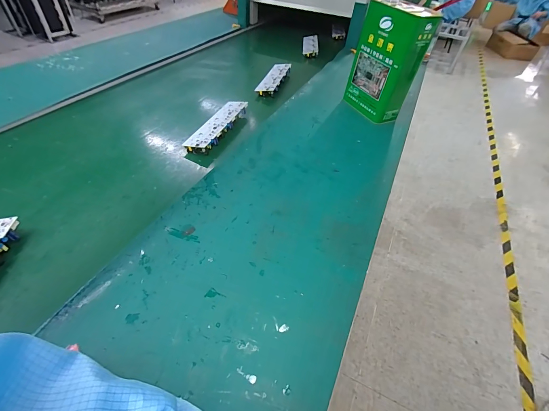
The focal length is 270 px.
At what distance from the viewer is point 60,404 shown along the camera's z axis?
0.182 m

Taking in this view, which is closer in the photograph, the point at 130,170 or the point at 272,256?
the point at 272,256

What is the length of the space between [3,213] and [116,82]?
542 mm

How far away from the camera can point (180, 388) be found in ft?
1.048

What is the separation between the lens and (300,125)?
0.736 metres

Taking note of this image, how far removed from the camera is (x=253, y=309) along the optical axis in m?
0.389

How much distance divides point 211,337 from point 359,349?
911 millimetres

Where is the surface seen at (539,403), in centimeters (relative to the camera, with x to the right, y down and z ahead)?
(96.8, 72.3, 100.3)

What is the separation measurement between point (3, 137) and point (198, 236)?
552 mm

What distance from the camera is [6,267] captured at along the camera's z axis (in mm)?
414

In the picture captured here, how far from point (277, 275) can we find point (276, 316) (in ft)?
0.208

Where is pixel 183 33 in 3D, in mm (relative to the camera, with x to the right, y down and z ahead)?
(-425, -802, 1281)

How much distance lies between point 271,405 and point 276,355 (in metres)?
0.053

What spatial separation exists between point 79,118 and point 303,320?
0.733m

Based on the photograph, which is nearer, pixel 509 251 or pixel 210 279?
pixel 210 279

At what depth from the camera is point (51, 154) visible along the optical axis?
1.960 ft

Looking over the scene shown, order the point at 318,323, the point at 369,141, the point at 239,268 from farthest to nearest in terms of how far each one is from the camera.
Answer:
the point at 369,141
the point at 239,268
the point at 318,323

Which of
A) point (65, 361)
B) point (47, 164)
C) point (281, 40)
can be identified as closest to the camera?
point (65, 361)

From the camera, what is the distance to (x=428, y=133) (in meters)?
2.314

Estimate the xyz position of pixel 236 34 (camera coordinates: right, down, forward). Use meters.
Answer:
(-0.189, -0.847, 1.358)

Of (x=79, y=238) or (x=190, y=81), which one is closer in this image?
(x=79, y=238)

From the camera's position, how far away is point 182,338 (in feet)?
1.162

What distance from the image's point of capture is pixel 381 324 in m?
1.146
